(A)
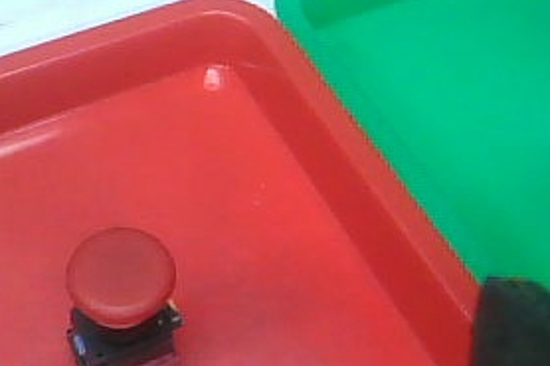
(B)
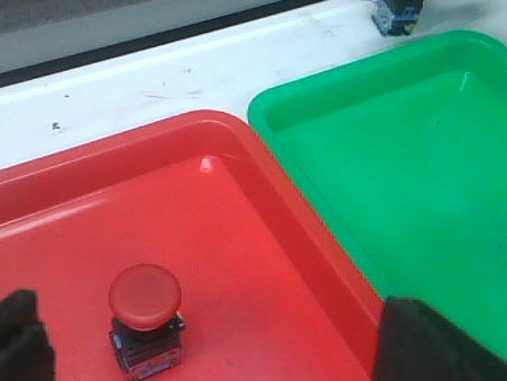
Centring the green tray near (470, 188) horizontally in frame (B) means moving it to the left.
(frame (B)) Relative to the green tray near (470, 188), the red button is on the left in the image.
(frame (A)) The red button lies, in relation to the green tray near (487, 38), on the left side of it in the image.
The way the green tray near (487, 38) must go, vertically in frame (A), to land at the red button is down.
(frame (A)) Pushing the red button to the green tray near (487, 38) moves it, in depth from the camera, farther
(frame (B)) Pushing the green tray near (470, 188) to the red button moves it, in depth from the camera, closer
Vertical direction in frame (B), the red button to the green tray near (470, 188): up.
